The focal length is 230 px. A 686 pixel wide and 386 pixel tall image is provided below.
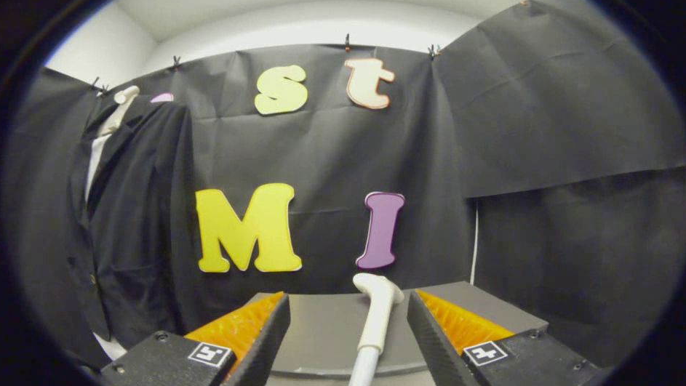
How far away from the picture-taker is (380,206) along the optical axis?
31.61 inches

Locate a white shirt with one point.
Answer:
(94, 163)

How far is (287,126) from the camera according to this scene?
2.505ft

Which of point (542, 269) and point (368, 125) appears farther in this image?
point (368, 125)

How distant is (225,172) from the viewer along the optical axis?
70.5cm

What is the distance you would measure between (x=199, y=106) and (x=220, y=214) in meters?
0.506

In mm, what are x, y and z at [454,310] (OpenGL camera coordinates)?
(63, -77, -106)

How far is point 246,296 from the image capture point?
2.155 ft

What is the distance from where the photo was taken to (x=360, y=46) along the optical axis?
83.0cm

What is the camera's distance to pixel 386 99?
2.641ft

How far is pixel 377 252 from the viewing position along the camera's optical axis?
2.604 ft

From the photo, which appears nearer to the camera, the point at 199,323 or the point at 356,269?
the point at 199,323

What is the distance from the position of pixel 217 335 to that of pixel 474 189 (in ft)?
2.595

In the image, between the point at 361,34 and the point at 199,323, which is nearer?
the point at 199,323

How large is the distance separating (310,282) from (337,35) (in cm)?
117.6

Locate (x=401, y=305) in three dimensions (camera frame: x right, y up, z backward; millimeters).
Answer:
(118, -261, -413)

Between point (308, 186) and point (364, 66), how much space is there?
0.595 m

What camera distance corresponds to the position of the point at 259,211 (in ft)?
2.275
